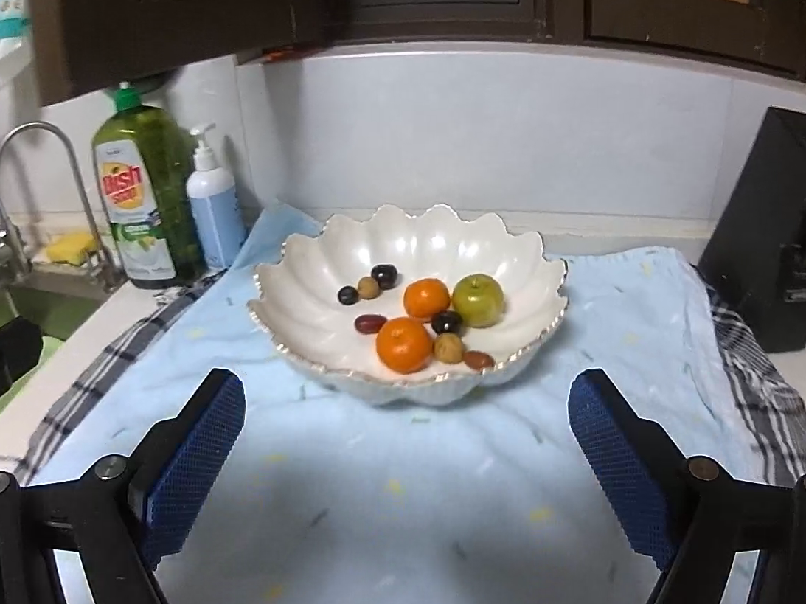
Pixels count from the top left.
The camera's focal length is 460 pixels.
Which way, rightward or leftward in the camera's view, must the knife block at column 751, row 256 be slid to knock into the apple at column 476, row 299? leftward
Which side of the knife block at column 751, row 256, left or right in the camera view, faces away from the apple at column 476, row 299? right
